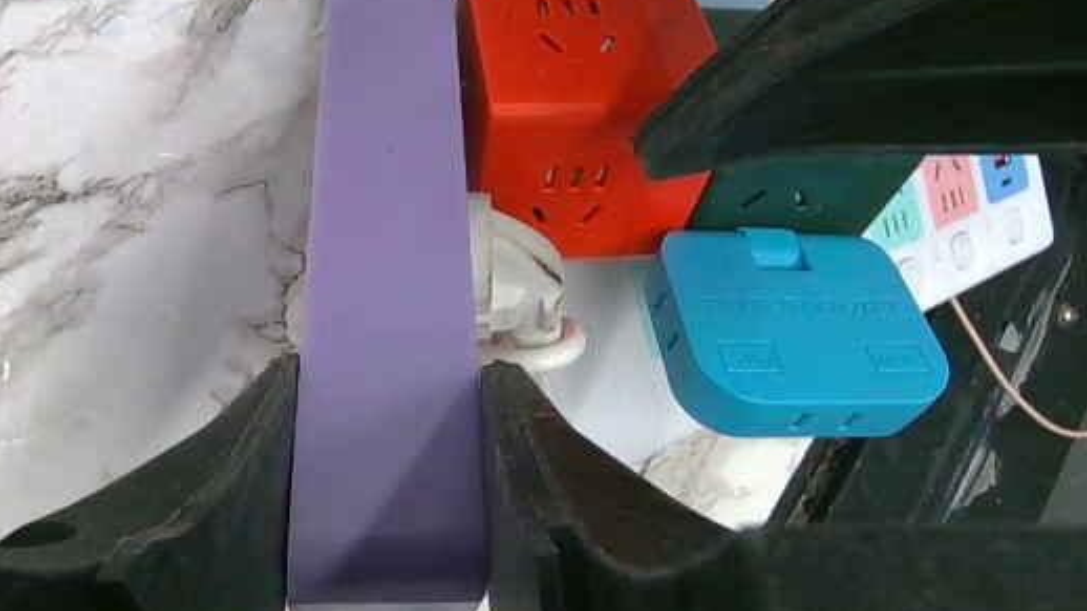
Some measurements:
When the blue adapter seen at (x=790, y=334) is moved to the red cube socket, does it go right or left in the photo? Left.
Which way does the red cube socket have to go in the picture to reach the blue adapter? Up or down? Down.
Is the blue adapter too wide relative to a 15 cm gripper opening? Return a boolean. False
